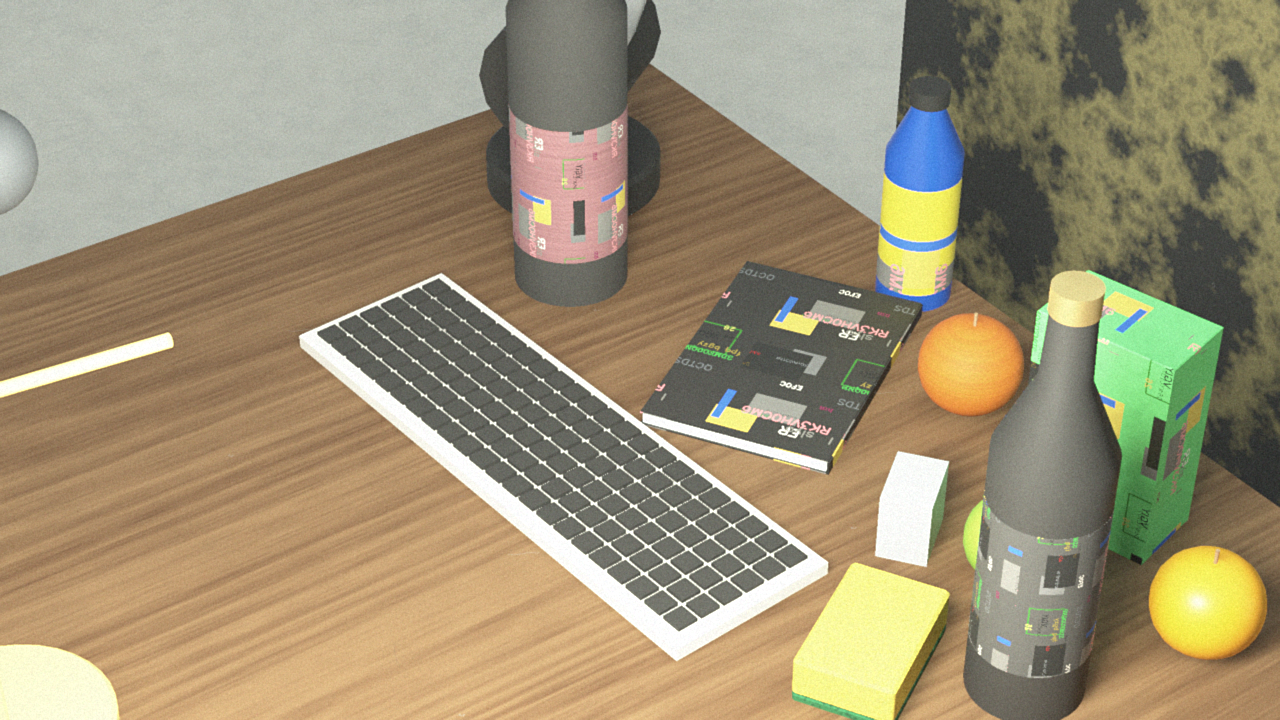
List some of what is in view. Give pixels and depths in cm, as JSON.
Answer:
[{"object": "sponge", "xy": [870, 645], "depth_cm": 145.5}, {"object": "block", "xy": [911, 508], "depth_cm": 154.1}]

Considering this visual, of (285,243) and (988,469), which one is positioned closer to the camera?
(988,469)

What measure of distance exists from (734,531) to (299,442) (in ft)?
1.067

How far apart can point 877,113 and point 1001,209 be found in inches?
55.68

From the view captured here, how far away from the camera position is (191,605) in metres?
1.533

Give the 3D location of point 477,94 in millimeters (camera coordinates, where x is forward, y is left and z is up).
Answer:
(3726, 256, 419)

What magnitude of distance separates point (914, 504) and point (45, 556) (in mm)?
577

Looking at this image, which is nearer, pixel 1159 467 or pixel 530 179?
pixel 1159 467

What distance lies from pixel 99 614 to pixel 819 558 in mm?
469

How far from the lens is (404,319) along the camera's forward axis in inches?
69.36

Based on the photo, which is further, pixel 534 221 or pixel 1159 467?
pixel 534 221

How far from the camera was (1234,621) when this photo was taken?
1.454m

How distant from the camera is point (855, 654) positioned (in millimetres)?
1449

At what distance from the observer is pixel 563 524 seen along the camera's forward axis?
157.3 cm

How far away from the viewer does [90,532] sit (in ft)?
5.220

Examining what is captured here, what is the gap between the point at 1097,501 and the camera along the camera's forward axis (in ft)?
4.429

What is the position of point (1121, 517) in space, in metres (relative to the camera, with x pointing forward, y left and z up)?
(1.558, -0.318, -0.104)

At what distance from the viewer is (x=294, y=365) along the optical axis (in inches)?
68.64
